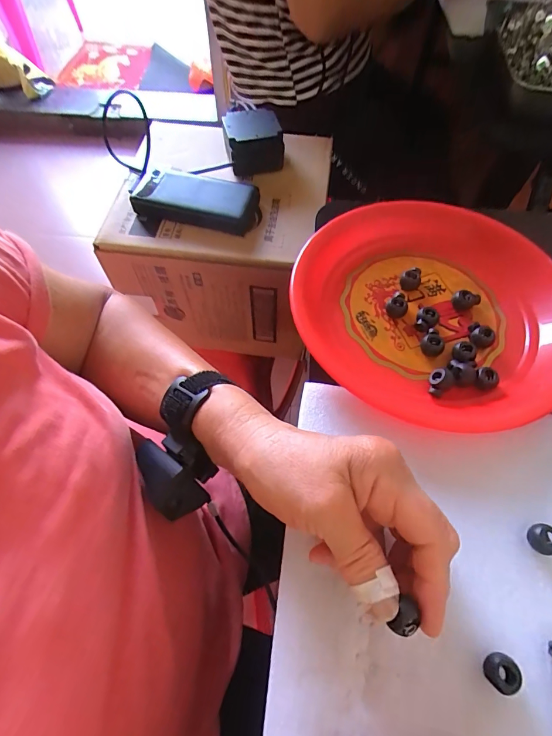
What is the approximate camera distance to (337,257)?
35.5cm

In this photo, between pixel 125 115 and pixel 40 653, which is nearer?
pixel 40 653

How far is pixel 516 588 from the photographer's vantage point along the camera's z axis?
0.772ft

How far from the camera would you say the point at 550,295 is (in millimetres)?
336

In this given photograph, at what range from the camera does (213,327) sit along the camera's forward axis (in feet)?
1.933

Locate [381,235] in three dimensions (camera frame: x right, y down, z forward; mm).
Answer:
(104, -130, 380)

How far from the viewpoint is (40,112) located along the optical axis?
4.914ft

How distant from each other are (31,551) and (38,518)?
0.048 ft

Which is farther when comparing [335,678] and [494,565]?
[494,565]

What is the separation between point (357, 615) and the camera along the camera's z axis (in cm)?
23.1

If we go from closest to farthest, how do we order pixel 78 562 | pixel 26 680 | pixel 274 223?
pixel 26 680
pixel 78 562
pixel 274 223

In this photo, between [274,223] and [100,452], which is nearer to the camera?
[100,452]

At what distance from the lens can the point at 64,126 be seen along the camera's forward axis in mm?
1463

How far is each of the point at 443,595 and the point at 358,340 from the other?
0.621 feet

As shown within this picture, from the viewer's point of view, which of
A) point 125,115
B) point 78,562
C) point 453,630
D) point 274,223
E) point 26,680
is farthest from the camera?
point 125,115

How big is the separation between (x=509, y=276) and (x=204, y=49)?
166.7 cm

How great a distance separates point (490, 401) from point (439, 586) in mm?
152

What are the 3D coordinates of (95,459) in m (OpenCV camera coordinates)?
(-0.107, 0.054, 0.230)

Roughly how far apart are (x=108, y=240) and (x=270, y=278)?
8.07 inches

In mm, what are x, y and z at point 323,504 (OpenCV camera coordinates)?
(23, 67, 189)

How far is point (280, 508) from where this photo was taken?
209 mm

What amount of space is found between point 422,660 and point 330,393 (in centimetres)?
16.9

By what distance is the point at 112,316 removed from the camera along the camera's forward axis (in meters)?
0.338
